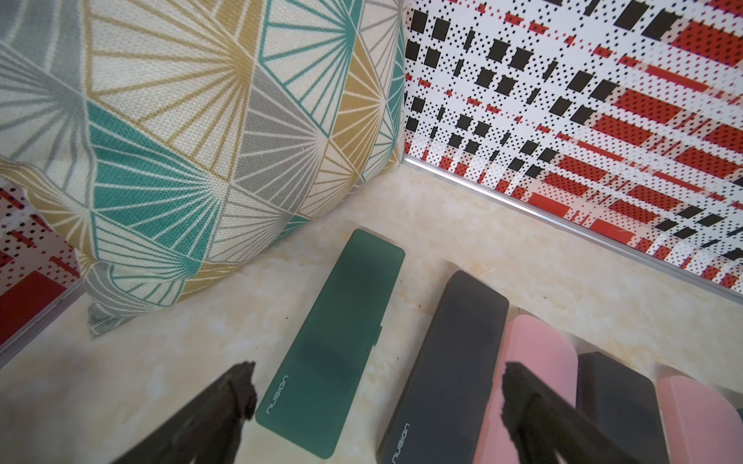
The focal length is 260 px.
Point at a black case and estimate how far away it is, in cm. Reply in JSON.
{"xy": [432, 434], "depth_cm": 21.6}
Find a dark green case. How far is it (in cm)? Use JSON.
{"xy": [305, 405], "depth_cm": 21.3}
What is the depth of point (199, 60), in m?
0.137
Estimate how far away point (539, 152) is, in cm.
41.1
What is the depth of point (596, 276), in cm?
37.2
